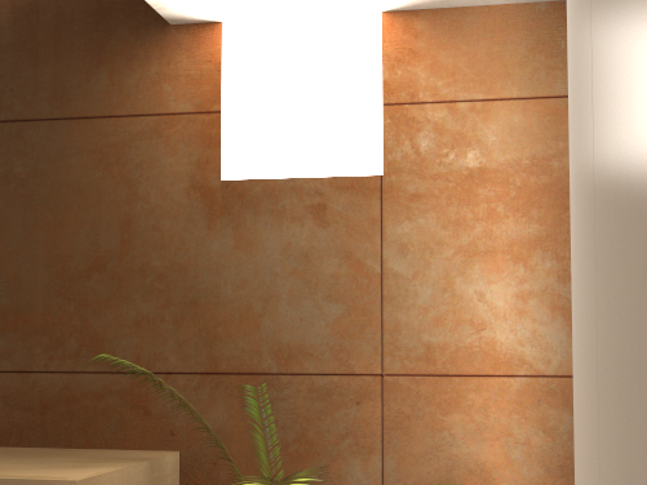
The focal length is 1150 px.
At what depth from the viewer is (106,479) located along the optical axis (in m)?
3.42

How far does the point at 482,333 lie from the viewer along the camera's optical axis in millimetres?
4020

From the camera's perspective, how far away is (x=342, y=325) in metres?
4.11

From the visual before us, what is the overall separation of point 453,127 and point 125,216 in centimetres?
126

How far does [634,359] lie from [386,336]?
118 inches

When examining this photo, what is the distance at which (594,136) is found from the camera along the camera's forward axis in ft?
5.31

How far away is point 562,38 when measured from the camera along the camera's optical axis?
4074 mm

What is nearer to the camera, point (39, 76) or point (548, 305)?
point (548, 305)

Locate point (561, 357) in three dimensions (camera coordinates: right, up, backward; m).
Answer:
(0.81, -0.40, -3.97)

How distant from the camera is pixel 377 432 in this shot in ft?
13.3

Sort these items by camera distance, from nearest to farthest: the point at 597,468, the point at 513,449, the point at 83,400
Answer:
1. the point at 597,468
2. the point at 513,449
3. the point at 83,400

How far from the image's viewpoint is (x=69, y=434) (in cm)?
424

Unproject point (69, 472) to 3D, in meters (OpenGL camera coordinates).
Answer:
(-0.76, -0.69, -3.39)

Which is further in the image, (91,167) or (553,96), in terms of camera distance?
(91,167)

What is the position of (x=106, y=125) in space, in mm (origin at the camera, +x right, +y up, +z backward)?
(-827, 445, -4333)

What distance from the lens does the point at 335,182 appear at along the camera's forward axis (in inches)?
164

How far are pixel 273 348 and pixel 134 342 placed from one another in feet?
1.73

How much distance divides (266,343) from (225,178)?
65 cm

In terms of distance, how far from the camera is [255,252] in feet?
13.7

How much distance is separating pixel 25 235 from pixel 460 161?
1.67 meters

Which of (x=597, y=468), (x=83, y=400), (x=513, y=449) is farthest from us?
(x=83, y=400)

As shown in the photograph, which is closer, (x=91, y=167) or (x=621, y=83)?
(x=621, y=83)

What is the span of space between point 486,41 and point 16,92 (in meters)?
1.80
